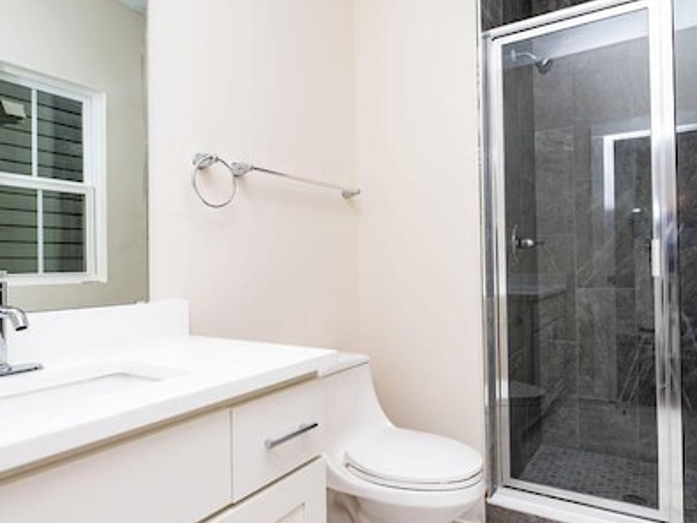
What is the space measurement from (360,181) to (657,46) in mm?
1217

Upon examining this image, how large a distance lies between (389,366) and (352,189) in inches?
29.8

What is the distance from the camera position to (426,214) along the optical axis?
1939 mm

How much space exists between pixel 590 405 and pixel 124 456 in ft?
6.14

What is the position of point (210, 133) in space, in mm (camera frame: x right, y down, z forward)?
(-400, -383, 1516)

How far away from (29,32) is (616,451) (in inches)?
89.9

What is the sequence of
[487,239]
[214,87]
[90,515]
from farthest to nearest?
[487,239]
[214,87]
[90,515]

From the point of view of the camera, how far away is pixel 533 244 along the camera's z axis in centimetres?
198

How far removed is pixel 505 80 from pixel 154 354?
1.58 m

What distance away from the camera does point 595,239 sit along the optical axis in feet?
6.10

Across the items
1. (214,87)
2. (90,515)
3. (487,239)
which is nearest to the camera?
(90,515)

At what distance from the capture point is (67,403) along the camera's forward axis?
101 centimetres

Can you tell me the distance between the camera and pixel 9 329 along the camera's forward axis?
111 cm

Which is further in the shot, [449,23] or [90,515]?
[449,23]

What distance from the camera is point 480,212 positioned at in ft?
5.92

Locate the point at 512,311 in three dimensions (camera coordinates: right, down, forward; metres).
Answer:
(0.67, 0.20, 1.90)

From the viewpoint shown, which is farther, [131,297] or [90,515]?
[131,297]

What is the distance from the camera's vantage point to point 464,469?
136cm

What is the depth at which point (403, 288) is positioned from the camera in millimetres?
2006

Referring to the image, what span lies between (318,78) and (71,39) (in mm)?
887

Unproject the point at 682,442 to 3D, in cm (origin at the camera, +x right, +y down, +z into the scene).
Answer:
(118, 64, 158)

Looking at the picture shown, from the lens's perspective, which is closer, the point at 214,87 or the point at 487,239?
the point at 214,87

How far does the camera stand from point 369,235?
6.88 ft
